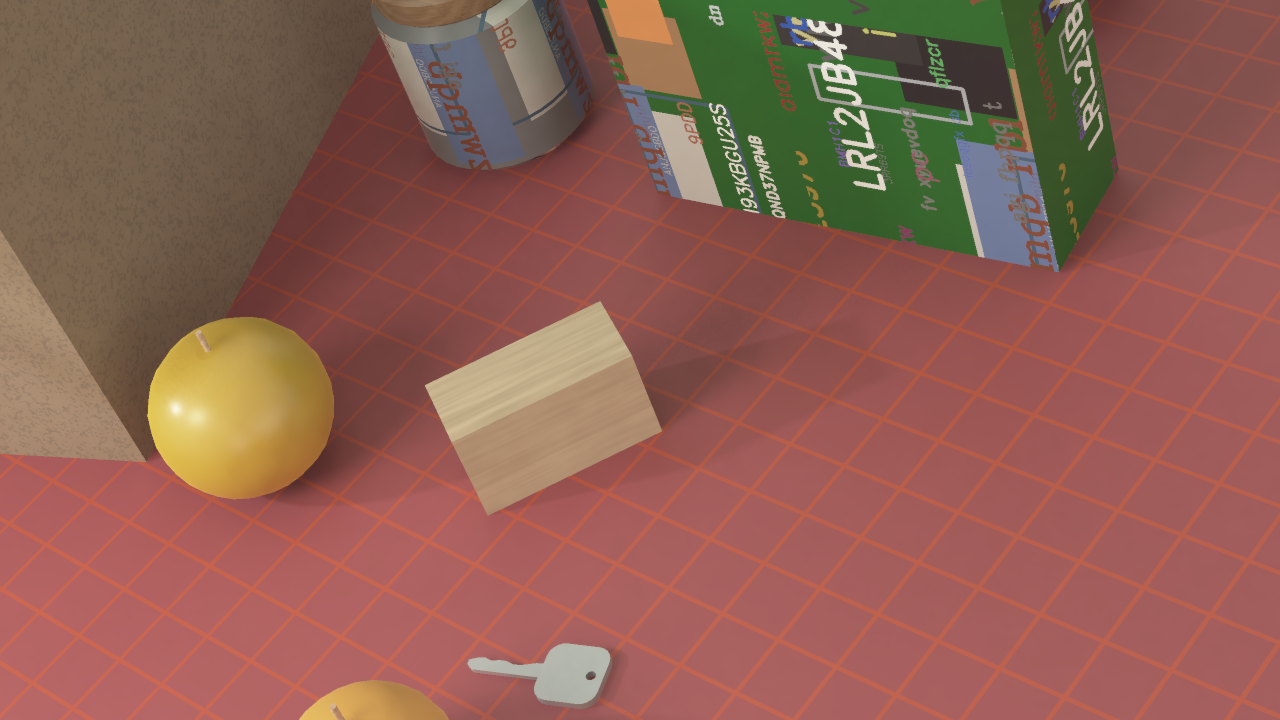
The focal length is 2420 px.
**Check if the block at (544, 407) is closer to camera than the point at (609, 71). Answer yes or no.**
Yes.

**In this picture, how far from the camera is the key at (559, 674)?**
Approx. 886 millimetres.

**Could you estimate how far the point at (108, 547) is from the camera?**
Approx. 1003 millimetres.

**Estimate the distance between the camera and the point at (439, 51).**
Approx. 1049 millimetres.

